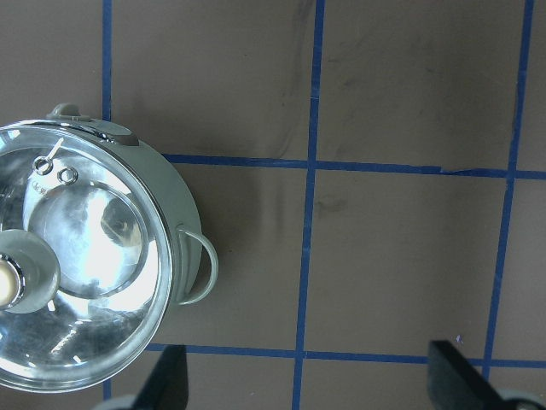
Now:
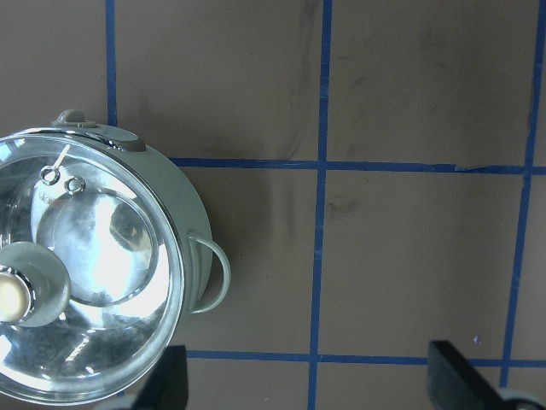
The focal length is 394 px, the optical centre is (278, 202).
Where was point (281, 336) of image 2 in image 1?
[267, 332]
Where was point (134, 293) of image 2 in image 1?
[123, 285]
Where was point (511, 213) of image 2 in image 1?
[494, 215]
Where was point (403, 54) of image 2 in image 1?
[392, 58]
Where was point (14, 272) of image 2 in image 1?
[6, 258]
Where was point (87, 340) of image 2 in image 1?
[74, 331]
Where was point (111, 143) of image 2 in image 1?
[104, 137]
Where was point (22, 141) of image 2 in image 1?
[17, 132]
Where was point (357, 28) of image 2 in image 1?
[348, 32]
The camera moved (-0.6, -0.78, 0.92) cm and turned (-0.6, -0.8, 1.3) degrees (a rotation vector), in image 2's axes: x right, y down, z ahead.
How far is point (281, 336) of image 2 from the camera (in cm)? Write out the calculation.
In image 1: (267, 332)
Lens distortion: small
Corrected for the turn = (267, 332) rotated by (0.6, 0.8, -1.3) degrees = (275, 328)
Parallax in y = 328 - 336 = -8 px, too small to triangulate
Depth ≈ 48.5 cm
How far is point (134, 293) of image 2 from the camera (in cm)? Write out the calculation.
In image 1: (123, 285)
Lens distortion: small
Corrected for the turn = (123, 285) rotated by (0.6, 0.8, -1.3) degrees = (132, 284)
Parallax in y = 284 - 293 = -9 px, too small to triangulate
Depth ≈ 41.0 cm
